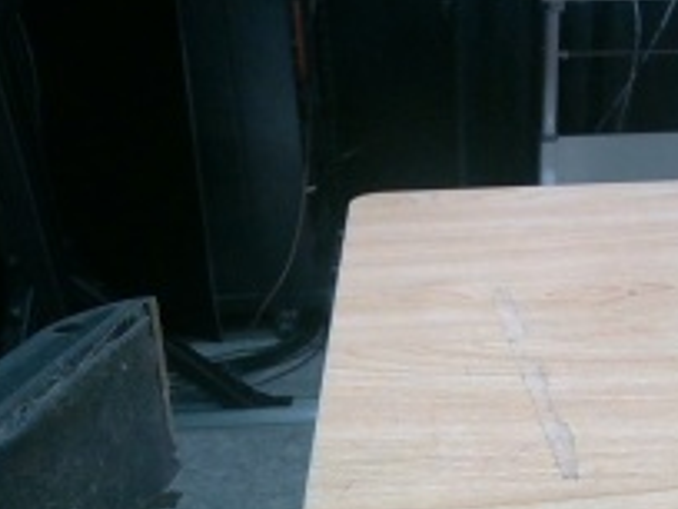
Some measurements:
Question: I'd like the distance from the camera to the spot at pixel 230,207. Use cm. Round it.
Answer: 133 cm.

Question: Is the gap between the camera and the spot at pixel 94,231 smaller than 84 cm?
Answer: No.

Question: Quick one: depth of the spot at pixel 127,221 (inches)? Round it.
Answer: 52 in.

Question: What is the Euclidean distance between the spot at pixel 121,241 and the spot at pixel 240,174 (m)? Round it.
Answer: 0.24 m.

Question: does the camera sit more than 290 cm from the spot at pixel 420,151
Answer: No.

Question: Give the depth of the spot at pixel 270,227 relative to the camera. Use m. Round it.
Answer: 1.35 m.

